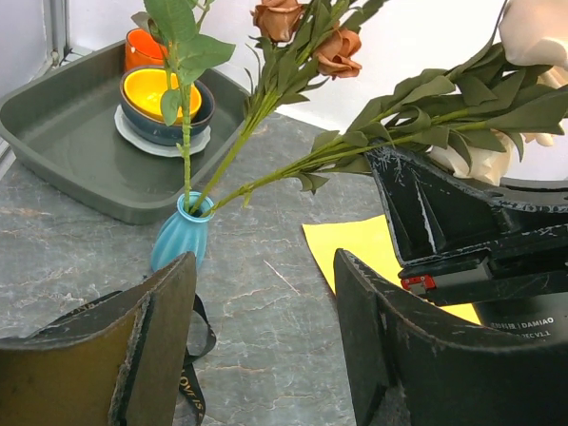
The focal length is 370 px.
Q1. Figure out whether the vase located at 184,232 lies left or right of the hand. Answer in a sentence.
A1. To bring the tool in line with the vase located at 184,232, nudge it left.

Q2. Find: distance between gripper tips and the bloom located at 277,15. [centimeters] Answer in a sentence.
A2. From the fingertips, the distance to the bloom located at 277,15 comes to 23.7 cm.

Q3. Report the distance the vase located at 184,232 lies ahead of the fingertips along the gripper's heading. [centimeters] Answer in a sentence.
A3. Projected onto the approach axis, the distance from the fingertips to the vase located at 184,232 comes to 14.8 cm.

